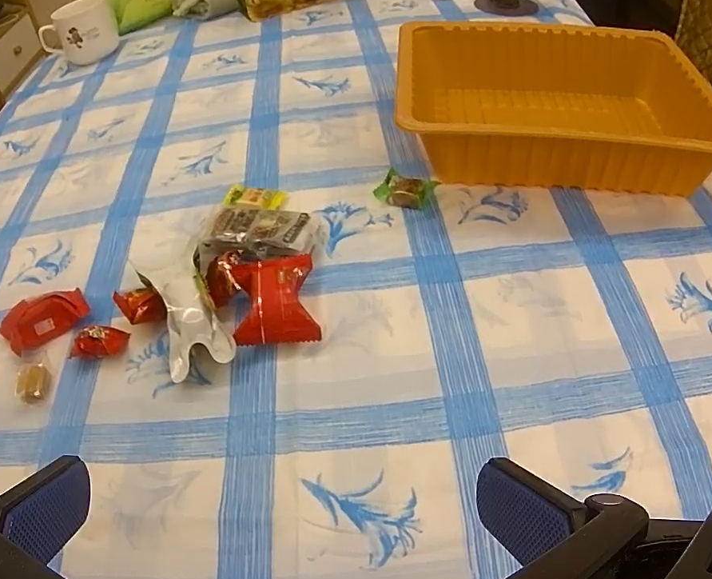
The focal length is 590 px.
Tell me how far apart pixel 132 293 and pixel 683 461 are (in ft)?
1.162

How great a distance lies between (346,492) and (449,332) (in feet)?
0.389

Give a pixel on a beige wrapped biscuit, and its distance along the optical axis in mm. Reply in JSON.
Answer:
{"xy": [33, 381], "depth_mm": 342}

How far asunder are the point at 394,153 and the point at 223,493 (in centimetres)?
31.5

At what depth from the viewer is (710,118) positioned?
41.4 cm

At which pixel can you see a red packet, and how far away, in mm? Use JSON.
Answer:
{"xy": [44, 317], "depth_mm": 373}

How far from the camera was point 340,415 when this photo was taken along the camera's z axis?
324mm

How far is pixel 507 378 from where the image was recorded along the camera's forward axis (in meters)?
0.332

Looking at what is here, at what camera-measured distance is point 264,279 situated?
1.178 ft

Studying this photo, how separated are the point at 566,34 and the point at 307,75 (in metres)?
0.276

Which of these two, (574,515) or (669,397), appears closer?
(574,515)

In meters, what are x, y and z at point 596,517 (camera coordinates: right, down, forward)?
(0.039, 0.035, 0.085)

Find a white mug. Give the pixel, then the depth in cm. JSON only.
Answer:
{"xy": [81, 30], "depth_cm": 70.0}

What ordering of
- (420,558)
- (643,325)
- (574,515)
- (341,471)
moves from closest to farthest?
(574,515) < (420,558) < (341,471) < (643,325)

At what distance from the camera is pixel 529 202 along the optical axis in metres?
0.438

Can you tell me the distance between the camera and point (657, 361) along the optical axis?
1.083 ft

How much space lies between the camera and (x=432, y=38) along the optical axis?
538 millimetres

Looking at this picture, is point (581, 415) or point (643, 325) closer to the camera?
point (581, 415)

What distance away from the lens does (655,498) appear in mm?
271

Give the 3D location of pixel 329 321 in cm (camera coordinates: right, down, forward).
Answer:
(-1.6, 2.0, 37.2)
